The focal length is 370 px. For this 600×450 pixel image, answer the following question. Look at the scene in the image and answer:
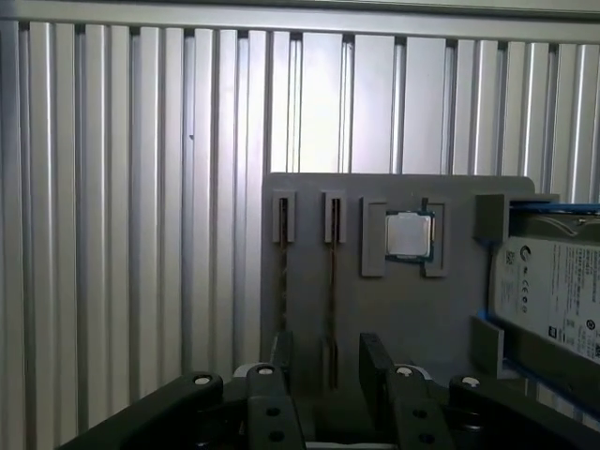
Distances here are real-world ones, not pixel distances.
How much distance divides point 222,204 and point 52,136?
0.445ft

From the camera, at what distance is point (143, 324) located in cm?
28.2

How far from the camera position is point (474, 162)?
282mm

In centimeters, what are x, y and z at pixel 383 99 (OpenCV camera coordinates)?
(6.2, -9.7, 27.8)

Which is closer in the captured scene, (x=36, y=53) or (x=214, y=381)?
(x=214, y=381)

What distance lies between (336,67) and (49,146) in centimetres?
22.2

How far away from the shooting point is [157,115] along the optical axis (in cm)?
27.4

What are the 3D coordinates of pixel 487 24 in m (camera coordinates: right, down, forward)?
(0.141, -0.154, 0.276)

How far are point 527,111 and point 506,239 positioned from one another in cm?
11.2

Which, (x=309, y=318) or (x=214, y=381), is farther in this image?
(x=309, y=318)

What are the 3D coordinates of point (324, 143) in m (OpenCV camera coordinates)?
(0.018, -0.064, 0.278)

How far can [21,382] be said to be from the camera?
0.282 meters

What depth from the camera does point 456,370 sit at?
0.925ft

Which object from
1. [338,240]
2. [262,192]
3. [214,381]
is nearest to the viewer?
[214,381]

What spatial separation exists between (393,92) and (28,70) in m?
0.270

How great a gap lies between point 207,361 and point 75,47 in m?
0.254

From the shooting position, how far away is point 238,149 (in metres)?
0.277

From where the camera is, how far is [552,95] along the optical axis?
282 millimetres

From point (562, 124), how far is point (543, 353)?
0.584 feet

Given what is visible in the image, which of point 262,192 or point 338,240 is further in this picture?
point 262,192

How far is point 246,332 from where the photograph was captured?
285 millimetres

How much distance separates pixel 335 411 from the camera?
28.0cm

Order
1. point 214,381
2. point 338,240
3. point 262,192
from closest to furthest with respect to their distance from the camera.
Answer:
1. point 214,381
2. point 338,240
3. point 262,192
